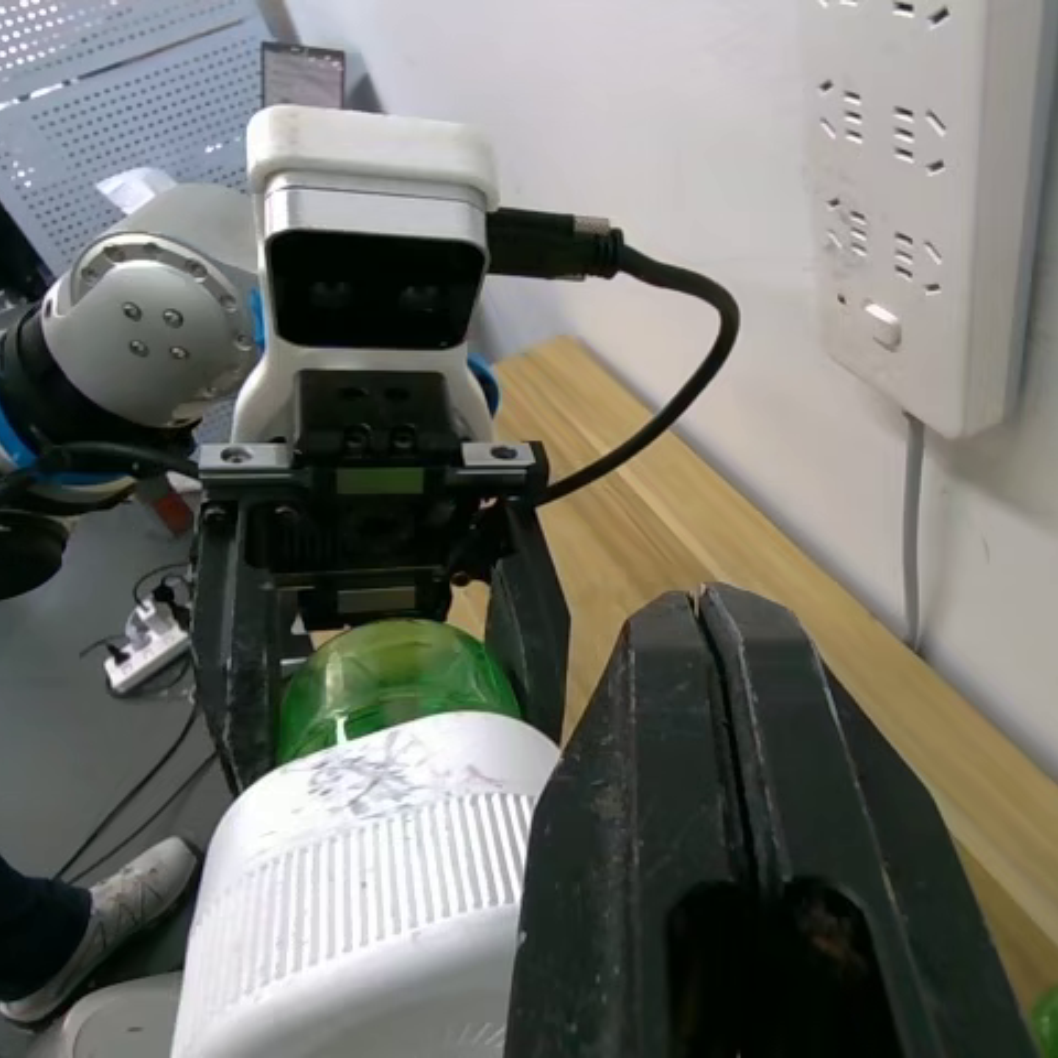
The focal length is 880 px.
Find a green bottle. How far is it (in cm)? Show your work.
Position in the image: (389, 673)
Edge pixels: (283, 702), (492, 661)
Size in pixels = √((492 − 283)² + (702 − 661)²) = 213 px
Actual size ≈ 3.6 cm
Distance from the camera = focal length × actual size / size in pixels = 880 × 3.6 / 213 = 14.9 cm
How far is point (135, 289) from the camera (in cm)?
24.3
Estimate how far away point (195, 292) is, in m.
0.244
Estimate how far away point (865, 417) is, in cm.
42.5
